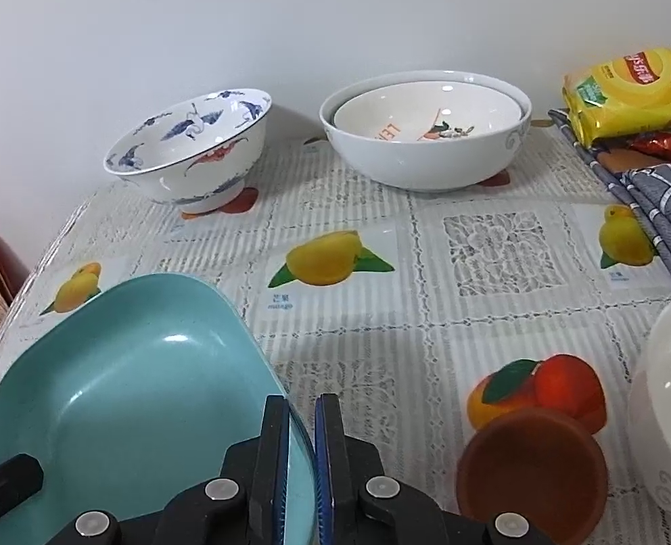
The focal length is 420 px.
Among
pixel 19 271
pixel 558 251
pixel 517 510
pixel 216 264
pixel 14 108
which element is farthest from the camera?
pixel 19 271

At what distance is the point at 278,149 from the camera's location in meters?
0.47

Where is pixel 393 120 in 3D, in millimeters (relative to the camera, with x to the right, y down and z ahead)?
(64, -163, 425)

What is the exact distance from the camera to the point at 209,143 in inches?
17.87

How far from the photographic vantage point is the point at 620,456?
16.5 cm

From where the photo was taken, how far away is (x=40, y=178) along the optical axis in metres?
0.51

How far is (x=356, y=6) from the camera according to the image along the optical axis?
1.267 ft

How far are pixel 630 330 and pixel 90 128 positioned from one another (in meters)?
0.62

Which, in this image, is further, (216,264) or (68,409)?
(216,264)

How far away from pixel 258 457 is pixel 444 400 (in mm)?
153

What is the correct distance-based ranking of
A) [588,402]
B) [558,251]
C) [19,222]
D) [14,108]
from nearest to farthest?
[588,402]
[558,251]
[14,108]
[19,222]

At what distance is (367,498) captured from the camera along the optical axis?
0.233 feet

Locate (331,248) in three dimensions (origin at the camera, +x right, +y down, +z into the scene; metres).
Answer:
(-0.003, -0.018, 0.310)

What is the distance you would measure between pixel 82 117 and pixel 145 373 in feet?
1.54

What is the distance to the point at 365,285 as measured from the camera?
285 mm

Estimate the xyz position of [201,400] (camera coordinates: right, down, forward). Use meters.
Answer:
(-0.051, 0.049, 0.149)

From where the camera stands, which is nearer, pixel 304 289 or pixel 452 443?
pixel 452 443

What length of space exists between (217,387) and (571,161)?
394 mm

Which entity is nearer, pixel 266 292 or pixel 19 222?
pixel 266 292

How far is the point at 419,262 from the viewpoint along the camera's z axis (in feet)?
0.96

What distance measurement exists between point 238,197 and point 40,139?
353 mm

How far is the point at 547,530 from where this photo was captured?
0.13m

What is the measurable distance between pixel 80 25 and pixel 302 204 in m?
0.38
